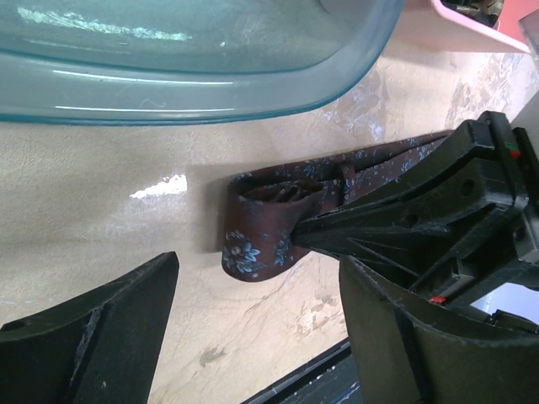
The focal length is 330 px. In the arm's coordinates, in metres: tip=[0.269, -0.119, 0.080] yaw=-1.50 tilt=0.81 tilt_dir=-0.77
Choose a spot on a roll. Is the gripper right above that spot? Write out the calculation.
Roll: at (262, 227)
Spot straight below the gripper: (187, 212)
Offset right in the image ≈ 0.028 m
Offset up in the image ≈ -0.003 m
Image right, in the arm's axes = (cos(yaw), sin(yaw)) = (cos(-1.50), sin(-1.50)) = (0.071, -0.997)
Image up, in the arm's axes = (-sin(yaw), cos(yaw)) = (0.997, 0.071)
Move = offset right × image right + offset up × image up = 0.028 × (0.071, -0.997) + (-0.003) × (0.997, 0.071) = (-0.001, -0.028) m
Target = tip + move = (0.269, -0.119) + (-0.001, -0.028) = (0.268, -0.147) m
Distance to move = √((-0.001)² + (-0.028)²) = 0.028 m
Lined up (within 0.02 m)? 0.028 ≥ 0.02, so no
